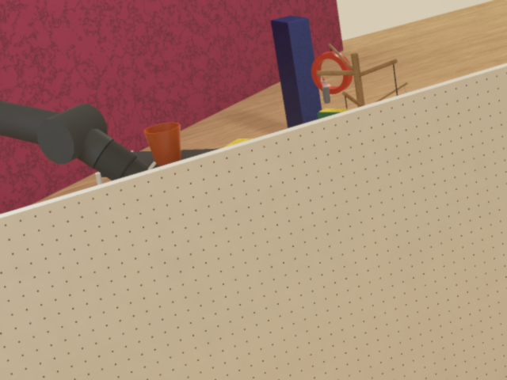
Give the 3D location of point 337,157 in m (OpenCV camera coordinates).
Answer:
(0.159, -0.061, 2.040)

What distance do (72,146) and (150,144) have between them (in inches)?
20.20

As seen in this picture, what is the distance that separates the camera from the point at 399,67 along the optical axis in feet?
22.079

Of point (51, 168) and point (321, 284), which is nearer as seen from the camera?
point (321, 284)

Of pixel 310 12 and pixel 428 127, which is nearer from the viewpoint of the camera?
pixel 428 127

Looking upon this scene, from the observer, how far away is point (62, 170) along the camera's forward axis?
5390 millimetres

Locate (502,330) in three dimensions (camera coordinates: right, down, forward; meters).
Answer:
(0.541, 0.306, 2.329)

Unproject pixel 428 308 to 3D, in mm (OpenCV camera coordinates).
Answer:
(362, 245, 2220)

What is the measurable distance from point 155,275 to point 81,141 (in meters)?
0.289

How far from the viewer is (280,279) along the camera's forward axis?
6.691 ft

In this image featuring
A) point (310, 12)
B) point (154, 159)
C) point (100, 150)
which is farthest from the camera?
point (310, 12)

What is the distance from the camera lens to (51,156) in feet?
6.584

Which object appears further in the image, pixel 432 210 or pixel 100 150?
pixel 432 210

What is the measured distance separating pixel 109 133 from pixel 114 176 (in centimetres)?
369.5

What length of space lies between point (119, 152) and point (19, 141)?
3.274m

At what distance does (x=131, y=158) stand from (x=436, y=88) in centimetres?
61.6

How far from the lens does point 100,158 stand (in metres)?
1.992

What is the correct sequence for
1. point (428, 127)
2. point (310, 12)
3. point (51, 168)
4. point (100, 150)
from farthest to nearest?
1. point (310, 12)
2. point (51, 168)
3. point (428, 127)
4. point (100, 150)

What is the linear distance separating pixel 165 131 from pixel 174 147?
4.7cm

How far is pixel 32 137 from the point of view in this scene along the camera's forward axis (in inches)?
80.82

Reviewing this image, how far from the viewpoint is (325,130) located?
2016 millimetres

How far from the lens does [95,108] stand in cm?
203.4

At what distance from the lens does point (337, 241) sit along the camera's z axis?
81.94 inches
